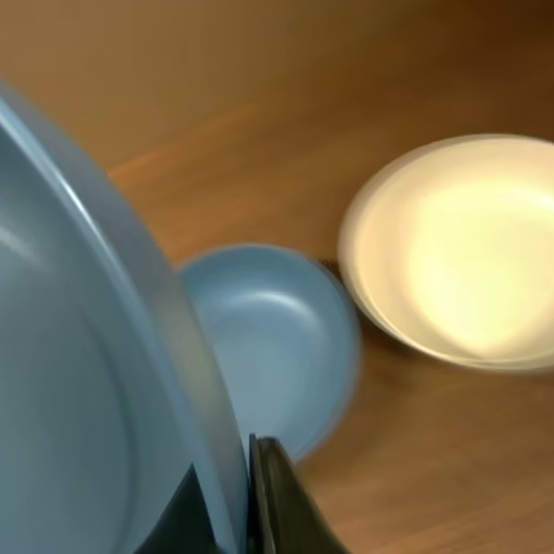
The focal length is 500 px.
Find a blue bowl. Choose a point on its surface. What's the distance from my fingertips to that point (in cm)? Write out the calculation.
Where the fingertips would meet: pixel (249, 458), depth ≈ 9.5 cm
Blue bowl: pixel (274, 310), depth ≈ 44.5 cm
Forward = object depth − fingertip depth = 44.5 − 9.5 = 35.0 cm
Right of the fingertips ≈ 2.1 cm
Down from the fingertips ≈ -0.4 cm
Straight-line distance = √(forward² + right² + down²) = √(35.0² + 2.1² + (-0.4)²) = 35.1 cm
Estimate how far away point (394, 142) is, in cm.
50.7
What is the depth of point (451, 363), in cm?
37.0
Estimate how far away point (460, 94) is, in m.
0.511
